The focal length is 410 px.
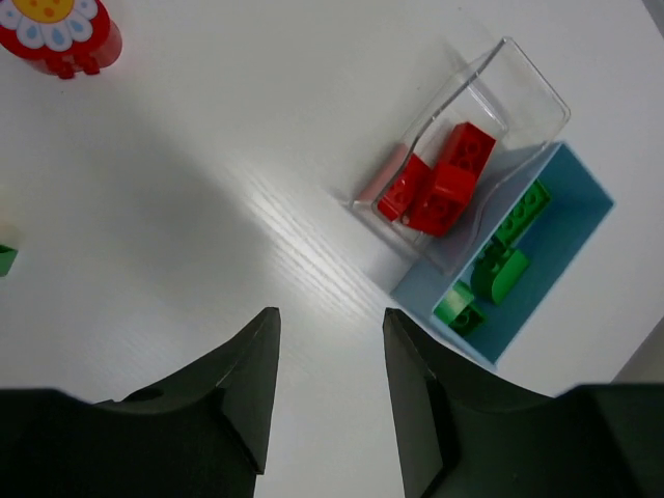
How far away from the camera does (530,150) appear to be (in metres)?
0.323

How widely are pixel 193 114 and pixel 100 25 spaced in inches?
2.93

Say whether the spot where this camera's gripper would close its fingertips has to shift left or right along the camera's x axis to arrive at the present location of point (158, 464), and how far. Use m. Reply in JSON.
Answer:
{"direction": "left", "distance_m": 0.021}

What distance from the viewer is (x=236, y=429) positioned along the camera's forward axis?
0.264 feet

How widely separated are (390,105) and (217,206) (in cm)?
16.3

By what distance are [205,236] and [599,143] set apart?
14.92 inches

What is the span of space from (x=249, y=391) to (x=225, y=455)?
0.020 m

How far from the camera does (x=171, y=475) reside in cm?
5.6

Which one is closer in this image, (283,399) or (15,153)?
(15,153)

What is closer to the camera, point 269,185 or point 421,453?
point 421,453

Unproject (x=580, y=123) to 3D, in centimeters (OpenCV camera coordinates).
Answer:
(23.1, -12.5, 38.8)

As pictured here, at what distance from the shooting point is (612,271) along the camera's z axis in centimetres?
42.1

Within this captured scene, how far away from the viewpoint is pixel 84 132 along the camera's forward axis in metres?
0.281

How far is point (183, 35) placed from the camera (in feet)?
0.950

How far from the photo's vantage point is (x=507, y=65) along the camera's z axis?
1.181 ft

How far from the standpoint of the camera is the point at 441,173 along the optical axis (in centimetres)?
30.3

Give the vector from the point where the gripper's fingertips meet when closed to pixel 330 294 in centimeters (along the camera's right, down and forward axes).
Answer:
(-0.5, 1.2, 19.4)

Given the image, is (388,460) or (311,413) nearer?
(311,413)

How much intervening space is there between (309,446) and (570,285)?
29.7 centimetres

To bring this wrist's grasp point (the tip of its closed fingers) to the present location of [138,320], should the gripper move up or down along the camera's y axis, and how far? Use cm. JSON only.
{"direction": "down", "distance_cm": 2.8}

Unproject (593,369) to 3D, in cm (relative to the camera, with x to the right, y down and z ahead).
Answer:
(27.1, 12.3, 43.0)

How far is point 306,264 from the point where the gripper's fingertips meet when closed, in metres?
0.187

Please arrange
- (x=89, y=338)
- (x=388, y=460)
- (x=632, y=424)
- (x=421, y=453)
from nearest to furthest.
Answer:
(x=632, y=424)
(x=421, y=453)
(x=89, y=338)
(x=388, y=460)

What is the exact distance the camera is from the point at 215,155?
30.5 centimetres

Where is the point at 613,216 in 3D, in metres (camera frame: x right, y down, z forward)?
(0.280, -0.039, 0.413)

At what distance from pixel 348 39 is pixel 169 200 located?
0.186 m

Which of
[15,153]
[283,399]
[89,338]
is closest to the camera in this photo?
[15,153]
